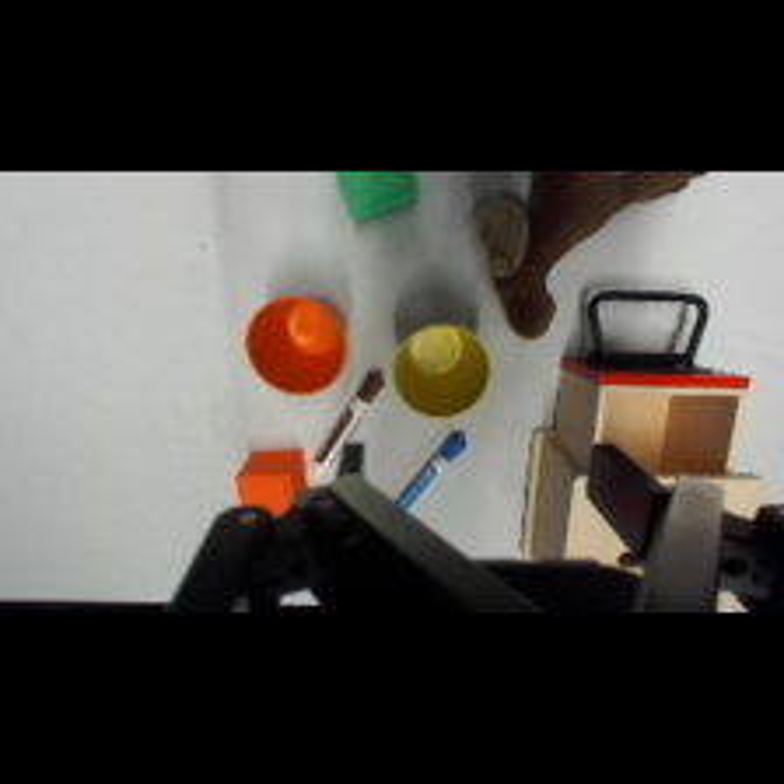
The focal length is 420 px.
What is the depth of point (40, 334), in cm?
42.0
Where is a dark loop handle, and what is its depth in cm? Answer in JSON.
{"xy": [600, 358], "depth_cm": 36.9}
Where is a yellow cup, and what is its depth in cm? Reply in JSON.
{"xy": [439, 372], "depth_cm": 41.8}
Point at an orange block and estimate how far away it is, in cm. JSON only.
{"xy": [267, 481], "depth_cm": 41.2}
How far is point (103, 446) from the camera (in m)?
0.46
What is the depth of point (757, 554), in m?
0.10
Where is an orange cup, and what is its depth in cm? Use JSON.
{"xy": [299, 348], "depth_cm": 40.8}
